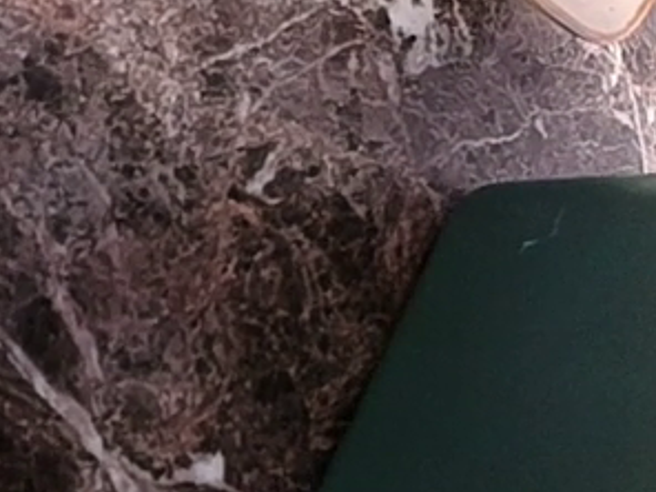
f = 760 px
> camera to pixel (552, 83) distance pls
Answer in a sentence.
It's 8.8 inches away.
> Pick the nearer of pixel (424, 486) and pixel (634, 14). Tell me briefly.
Closer: pixel (424, 486)
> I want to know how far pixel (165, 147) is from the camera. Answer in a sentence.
The camera is 4.9 inches from pixel (165, 147).
